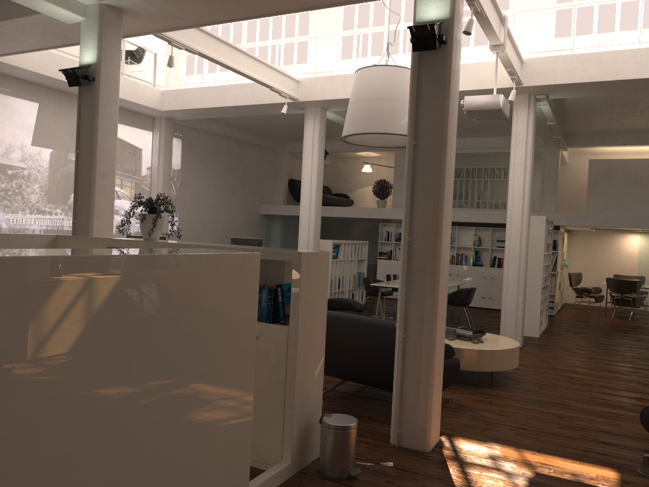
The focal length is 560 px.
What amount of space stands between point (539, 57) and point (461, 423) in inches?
280

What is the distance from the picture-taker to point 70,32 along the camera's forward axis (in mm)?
8783

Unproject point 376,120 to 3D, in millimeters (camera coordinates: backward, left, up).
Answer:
(-8651, -805, 1888)

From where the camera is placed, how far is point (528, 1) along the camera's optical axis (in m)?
11.4

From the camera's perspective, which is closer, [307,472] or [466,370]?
[307,472]

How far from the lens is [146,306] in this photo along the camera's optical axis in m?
3.16

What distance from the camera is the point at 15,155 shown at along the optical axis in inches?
470

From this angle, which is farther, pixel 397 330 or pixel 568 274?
pixel 568 274

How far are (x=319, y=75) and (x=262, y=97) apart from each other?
1.55 metres

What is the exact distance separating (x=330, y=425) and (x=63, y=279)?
9.32 feet

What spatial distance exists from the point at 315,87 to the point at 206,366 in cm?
970

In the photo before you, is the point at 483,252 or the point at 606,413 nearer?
the point at 606,413

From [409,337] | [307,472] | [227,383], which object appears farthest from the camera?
[409,337]

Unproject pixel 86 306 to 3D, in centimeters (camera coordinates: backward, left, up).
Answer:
(-279, 118, -31)

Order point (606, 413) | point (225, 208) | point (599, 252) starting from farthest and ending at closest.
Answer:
point (599, 252) → point (225, 208) → point (606, 413)

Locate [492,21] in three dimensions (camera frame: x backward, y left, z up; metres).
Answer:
(-7.89, -2.35, 3.12)

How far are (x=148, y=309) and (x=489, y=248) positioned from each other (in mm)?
15205

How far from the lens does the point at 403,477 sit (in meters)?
4.89

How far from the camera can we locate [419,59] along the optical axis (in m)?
5.51

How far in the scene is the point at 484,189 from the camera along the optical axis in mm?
17852

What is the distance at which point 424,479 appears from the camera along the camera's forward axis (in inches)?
192

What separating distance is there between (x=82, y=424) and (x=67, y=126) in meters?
11.8

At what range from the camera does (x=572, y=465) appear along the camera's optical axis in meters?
5.33
